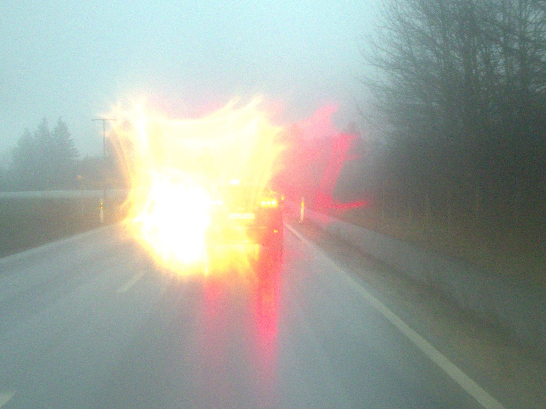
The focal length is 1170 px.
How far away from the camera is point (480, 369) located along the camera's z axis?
1047 cm

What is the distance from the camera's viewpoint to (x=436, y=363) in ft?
34.6

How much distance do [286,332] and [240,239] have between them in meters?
2.08

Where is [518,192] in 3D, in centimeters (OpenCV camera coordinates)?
(754, -37, 3608)

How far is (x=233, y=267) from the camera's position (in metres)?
23.3

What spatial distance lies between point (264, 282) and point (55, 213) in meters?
40.2

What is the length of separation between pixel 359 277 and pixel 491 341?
6743 millimetres

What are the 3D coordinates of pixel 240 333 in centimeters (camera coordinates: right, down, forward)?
(-65, 255, 2333)

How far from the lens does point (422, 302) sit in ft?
52.5

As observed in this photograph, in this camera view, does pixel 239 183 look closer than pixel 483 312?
No

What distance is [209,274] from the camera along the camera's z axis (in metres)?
23.4

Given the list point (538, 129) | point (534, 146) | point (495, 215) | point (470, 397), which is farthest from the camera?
point (495, 215)

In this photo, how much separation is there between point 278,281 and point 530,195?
412 inches

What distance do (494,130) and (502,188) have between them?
4.65 m

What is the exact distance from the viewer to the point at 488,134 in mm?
35181

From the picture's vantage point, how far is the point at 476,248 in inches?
1180

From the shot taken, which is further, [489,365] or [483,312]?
[483,312]

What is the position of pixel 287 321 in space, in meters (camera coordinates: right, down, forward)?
(0.29, 2.33, 23.45)

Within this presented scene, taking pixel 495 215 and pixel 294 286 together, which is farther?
pixel 495 215

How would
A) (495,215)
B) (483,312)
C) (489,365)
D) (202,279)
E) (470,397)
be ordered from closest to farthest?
1. (470,397)
2. (489,365)
3. (483,312)
4. (202,279)
5. (495,215)

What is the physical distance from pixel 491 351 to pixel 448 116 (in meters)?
28.3

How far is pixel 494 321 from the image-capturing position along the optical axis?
14597 mm

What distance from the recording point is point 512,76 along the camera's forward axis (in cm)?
3592
